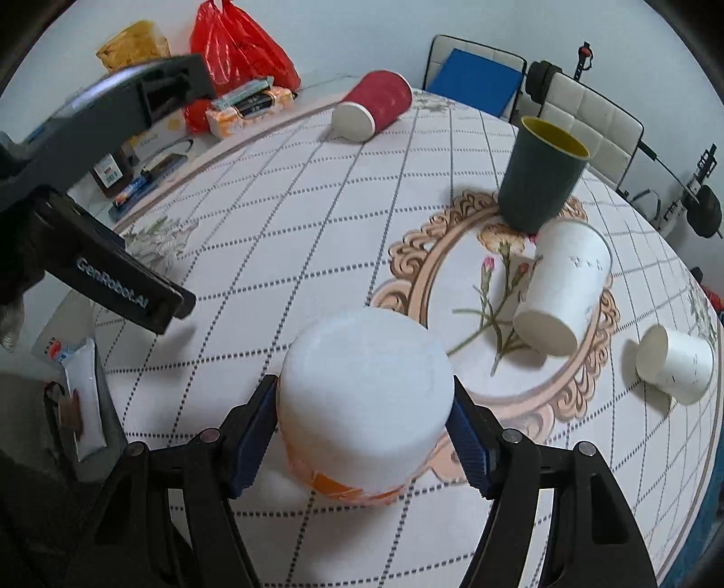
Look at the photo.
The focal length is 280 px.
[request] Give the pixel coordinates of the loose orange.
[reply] Loose orange not visible
